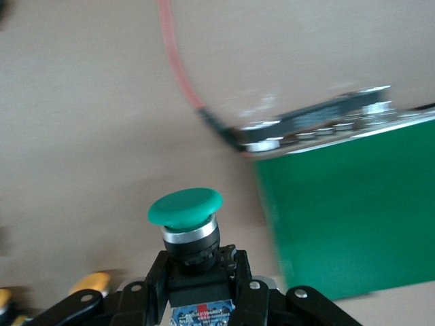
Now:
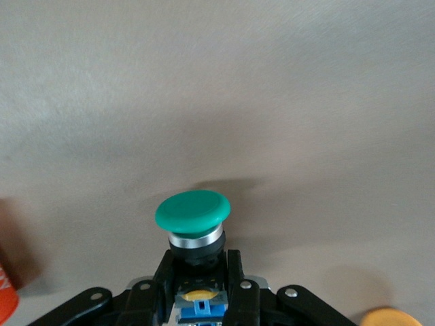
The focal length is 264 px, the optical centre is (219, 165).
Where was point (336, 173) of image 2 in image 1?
[46, 191]
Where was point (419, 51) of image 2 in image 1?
[66, 133]
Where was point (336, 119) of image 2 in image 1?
[37, 163]
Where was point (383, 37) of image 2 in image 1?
[46, 126]
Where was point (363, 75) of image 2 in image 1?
[43, 143]
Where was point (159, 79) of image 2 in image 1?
out of view
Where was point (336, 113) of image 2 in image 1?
[35, 160]
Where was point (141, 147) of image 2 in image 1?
out of view
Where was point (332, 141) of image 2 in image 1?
[38, 174]
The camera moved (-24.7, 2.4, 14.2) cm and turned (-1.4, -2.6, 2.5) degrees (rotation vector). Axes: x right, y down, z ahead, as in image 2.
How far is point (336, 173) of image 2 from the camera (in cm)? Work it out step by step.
Match in image 1: (46, 191)
Lens distortion: small
With the camera's turn undone = (46, 191) rotated by (1.4, 2.6, -2.5) degrees = (64, 191)
Disparity in x = 64 - 336 = -272 px
Pixels from centre = 64 - 219 = -155 px
Depth = (focal length * move right - pixels from centre * move ahead) / disparity = (264 * (-24.7) - (-155) * 14.2) / (-272) = (-6520.8 - (-2201)) / (-272) = -4319.8 / (-272) = 15.9 cm
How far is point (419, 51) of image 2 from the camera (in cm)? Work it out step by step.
Match in image 1: (66, 133)
Lens distortion: small
With the camera's turn undone = (66, 133) rotated by (1.4, 2.6, -2.5) degrees = (80, 134)
Disparity in x = 80 - 419 = -339 px
Pixels from centre = 80 - 219 = -139 px
Depth = (focal length * move right - pixels from centre * move ahead) / disparity = (264 * (-24.7) - (-139) * 14.2) / (-339) = (-6520.8 - (-1973.8)) / (-339) = -4547 / (-339) = 13.4 cm
